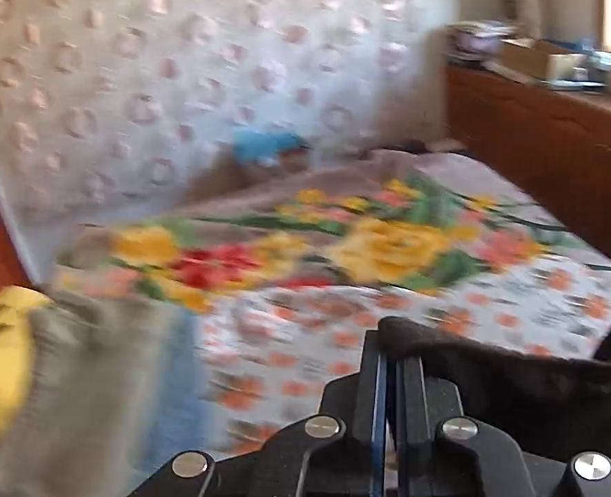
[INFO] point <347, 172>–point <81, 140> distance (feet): 4.2
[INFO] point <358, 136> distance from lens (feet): 7.0
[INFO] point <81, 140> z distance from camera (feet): 5.8
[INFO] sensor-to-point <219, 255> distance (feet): 3.7
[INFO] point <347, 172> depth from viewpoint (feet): 4.7
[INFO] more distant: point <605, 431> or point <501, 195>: point <501, 195>
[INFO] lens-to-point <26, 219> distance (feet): 6.1
